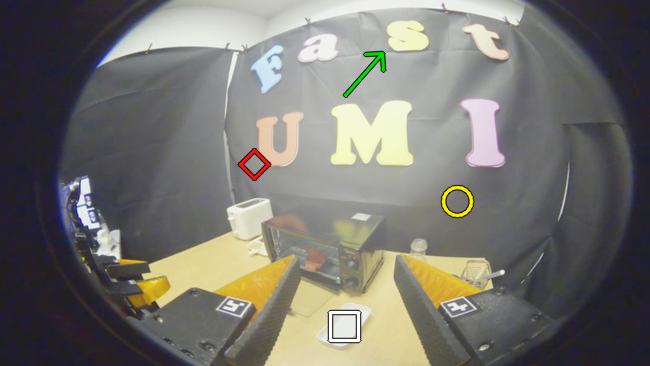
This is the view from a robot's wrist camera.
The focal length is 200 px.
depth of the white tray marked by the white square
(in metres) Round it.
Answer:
0.33
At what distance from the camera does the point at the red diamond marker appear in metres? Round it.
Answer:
1.08
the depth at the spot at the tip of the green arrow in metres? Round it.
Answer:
0.67
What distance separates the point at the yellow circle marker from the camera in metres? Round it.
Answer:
0.62
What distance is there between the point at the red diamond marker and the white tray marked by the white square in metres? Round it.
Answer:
1.00
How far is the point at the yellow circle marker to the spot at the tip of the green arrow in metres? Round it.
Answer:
0.80
